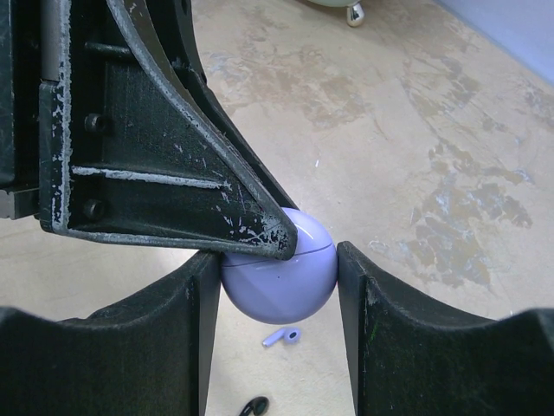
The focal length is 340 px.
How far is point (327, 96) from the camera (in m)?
0.424
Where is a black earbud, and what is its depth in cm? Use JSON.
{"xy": [260, 403], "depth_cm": 26.6}
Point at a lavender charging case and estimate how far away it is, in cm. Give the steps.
Location: (278, 292)
Opposite edges: (238, 308), (330, 235)
Size in pixels = √((330 − 238)² + (308 − 235)²) = 117 px
Actual size ≈ 4.7 cm
Distance = focal length × actual size ÷ size in pixels = 340 × 4.7 ÷ 117 = 13.7 cm
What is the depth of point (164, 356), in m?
0.074
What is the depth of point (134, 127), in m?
0.116
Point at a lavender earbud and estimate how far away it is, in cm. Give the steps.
Location: (291, 334)
Opposite edges: (266, 338), (300, 334)
Size in pixels = √((300 − 266)² + (338 − 334)²) = 34 px
Actual size ≈ 3.0 cm
Distance = focal length × actual size ÷ size in pixels = 340 × 3.0 ÷ 34 = 30.0 cm
